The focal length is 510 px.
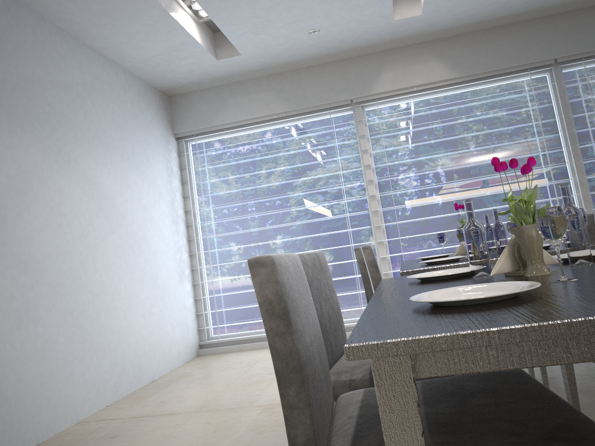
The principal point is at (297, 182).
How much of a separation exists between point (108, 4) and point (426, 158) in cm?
290

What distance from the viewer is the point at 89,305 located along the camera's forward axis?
326 cm

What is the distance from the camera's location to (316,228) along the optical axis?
4.81 metres

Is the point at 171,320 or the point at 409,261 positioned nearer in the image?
the point at 409,261

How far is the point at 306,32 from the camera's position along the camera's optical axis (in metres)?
4.09

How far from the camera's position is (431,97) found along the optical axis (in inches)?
186

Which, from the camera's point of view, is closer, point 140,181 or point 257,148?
point 140,181

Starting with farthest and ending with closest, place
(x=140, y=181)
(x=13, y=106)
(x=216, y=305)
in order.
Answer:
(x=216, y=305) → (x=140, y=181) → (x=13, y=106)

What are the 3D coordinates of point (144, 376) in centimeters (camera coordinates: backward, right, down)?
(-377, -112, 142)

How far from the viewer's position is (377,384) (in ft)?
2.10

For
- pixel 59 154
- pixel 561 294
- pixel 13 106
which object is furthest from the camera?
pixel 59 154

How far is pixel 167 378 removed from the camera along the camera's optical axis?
388cm

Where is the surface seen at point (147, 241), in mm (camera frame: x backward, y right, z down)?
(-4145, -1212, 474)

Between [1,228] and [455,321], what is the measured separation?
2625mm

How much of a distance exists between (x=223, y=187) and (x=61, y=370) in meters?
2.43

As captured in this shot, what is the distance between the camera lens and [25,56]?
3.07 metres

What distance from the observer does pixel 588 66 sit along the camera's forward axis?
449cm

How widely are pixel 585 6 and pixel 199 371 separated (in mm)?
4384

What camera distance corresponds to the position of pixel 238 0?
345 centimetres

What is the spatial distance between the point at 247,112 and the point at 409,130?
153 cm

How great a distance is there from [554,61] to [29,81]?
4117mm

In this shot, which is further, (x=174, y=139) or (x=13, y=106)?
(x=174, y=139)

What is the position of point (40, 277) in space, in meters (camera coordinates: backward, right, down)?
(-2.87, -1.44, 0.53)
